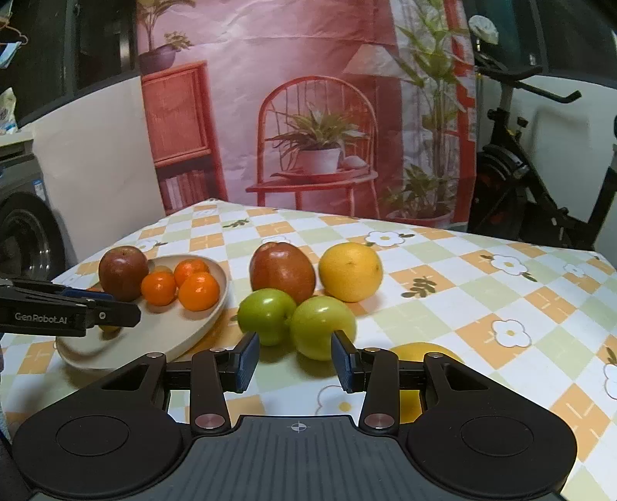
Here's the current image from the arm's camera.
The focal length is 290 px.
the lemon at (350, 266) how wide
From the image, the width of the lemon at (350, 266) is estimated at 57 millimetres.
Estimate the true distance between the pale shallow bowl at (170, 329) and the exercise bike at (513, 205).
The straight-line distance between the pale shallow bowl at (170, 329) and the exercise bike at (513, 205) is 1286 millimetres.
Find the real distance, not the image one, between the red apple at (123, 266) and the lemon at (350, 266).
Measured point to point, the red apple at (123, 266) and the lemon at (350, 266) are 233 millimetres apart.
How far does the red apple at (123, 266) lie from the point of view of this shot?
Seen from the camera, the red apple at (123, 266) lies at a depth of 271 millimetres.
